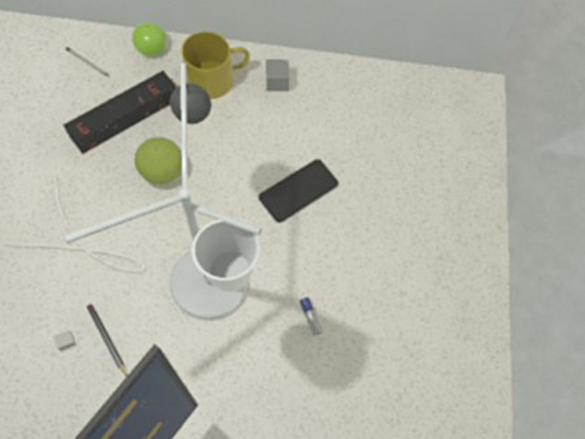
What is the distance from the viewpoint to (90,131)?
127.4 cm

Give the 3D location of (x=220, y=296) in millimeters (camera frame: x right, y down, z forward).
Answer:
(-118, 131, 1189)

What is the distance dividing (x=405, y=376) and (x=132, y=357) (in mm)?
450

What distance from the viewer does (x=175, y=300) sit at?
3.892 feet

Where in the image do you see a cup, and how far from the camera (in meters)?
[226,255], 0.960 meters

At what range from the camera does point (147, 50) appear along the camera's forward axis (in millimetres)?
1358

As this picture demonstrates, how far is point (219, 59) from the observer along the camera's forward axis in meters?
1.380

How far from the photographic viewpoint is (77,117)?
1.285m

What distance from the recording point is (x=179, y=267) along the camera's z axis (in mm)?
1208

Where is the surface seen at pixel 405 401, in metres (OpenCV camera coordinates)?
(0.189, 0.304, 1.135)

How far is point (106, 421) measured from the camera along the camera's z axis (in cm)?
70.5

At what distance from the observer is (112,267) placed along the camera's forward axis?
121.8cm

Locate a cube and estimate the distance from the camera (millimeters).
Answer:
(277, 75), 1336 millimeters

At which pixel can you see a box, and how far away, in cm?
(120, 112), 129.2 cm
